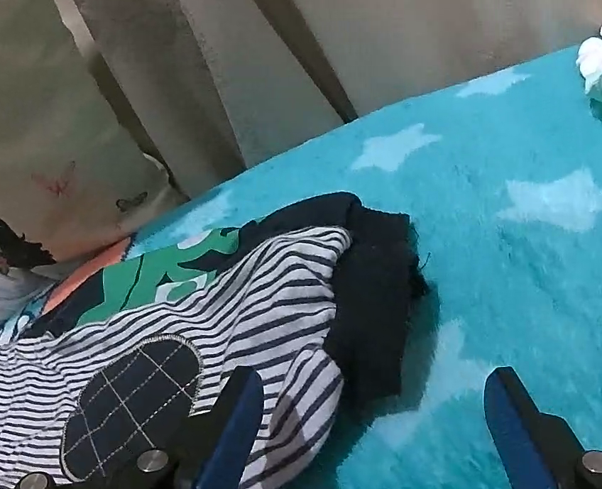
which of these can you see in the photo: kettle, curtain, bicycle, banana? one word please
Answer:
curtain
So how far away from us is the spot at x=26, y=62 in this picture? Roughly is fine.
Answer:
25 centimeters
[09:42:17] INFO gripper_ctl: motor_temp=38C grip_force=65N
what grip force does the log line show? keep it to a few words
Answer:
65 n
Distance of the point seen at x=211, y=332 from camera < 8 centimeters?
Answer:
no
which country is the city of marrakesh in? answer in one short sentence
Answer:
marrakesh is in morocco.
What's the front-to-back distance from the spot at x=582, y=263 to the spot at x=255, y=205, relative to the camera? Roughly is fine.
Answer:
13 centimeters
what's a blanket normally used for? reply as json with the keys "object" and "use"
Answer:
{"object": "blanket", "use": "keeping warm, usually in bed"}
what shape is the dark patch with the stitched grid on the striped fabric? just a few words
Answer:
a rounded oval
